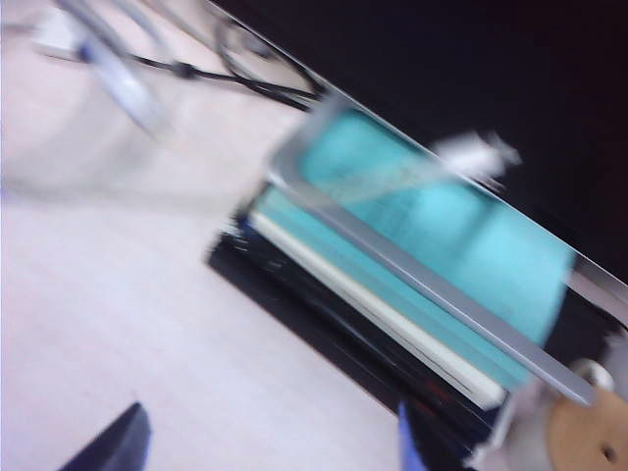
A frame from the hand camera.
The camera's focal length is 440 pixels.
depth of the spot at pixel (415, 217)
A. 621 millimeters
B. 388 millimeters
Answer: B. 388 millimeters
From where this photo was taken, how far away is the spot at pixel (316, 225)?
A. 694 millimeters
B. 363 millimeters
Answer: B. 363 millimeters
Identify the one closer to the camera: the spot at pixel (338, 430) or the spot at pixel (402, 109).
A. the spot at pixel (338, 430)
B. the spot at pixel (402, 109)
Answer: B. the spot at pixel (402, 109)
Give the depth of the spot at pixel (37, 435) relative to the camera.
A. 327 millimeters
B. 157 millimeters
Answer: A. 327 millimeters
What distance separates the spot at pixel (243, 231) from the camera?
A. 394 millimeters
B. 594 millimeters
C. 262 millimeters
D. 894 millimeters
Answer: A. 394 millimeters
